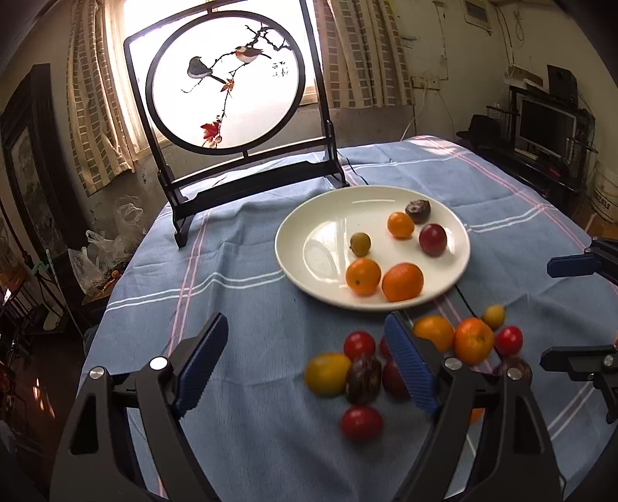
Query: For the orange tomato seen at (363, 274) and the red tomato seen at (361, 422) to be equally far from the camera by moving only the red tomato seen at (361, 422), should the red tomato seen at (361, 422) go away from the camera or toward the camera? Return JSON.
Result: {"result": "away from the camera"}
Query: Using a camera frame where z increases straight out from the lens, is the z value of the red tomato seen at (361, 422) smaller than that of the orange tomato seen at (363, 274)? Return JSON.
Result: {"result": "yes"}
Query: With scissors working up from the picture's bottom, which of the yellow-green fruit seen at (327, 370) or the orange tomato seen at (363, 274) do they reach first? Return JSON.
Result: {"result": "the yellow-green fruit"}
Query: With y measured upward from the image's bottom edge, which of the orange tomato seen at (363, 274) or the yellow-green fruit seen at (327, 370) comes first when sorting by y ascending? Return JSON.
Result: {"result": "the yellow-green fruit"}
